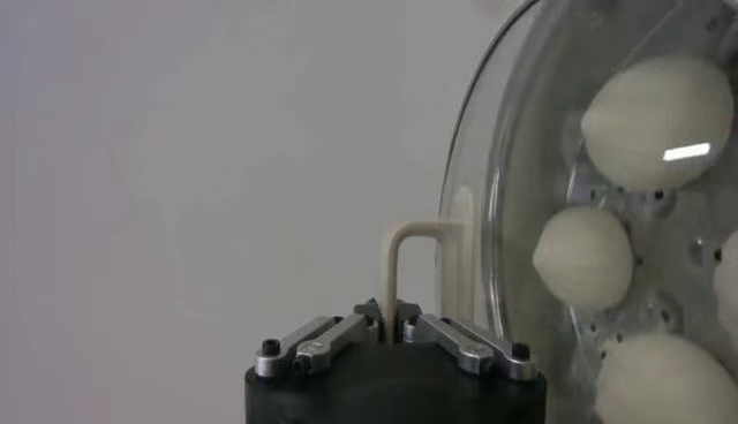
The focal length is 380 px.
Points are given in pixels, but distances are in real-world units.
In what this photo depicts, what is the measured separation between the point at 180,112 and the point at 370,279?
0.332 metres

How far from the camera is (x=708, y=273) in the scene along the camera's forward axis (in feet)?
0.666

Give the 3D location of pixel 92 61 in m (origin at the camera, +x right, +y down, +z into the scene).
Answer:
(-0.364, -0.199, 0.491)

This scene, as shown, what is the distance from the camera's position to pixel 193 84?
1.630ft

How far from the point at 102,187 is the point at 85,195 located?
0.023 metres

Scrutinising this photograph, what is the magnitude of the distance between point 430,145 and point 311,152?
0.159 meters

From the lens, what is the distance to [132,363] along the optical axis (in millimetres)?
477

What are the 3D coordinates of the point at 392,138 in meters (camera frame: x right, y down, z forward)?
(0.029, -0.100, 0.507)

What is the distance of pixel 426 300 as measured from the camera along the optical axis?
1.642ft

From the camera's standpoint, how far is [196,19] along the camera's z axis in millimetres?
501

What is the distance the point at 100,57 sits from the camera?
49.2 cm

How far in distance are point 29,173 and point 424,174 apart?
1.672ft

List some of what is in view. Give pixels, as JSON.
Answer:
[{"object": "glass", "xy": [519, 173]}]

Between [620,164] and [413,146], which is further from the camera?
[413,146]

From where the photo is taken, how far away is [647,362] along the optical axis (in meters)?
0.201

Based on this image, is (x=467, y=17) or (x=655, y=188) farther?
(x=467, y=17)

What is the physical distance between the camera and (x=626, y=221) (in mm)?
267
